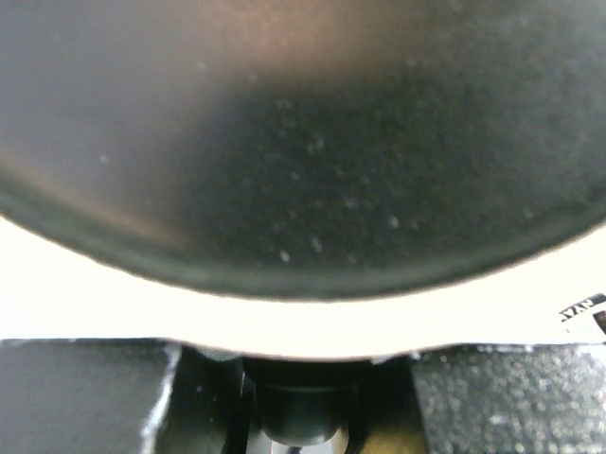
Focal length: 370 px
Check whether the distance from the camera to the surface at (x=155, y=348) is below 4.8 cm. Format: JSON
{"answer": true}
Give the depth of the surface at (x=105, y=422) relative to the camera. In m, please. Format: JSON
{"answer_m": 0.030}
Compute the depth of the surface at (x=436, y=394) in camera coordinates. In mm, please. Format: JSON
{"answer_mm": 31}
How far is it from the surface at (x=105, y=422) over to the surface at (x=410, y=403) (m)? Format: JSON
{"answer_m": 0.025}
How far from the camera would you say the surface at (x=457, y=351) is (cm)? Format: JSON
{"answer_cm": 3.3}
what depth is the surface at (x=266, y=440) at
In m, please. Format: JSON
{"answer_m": 0.061}
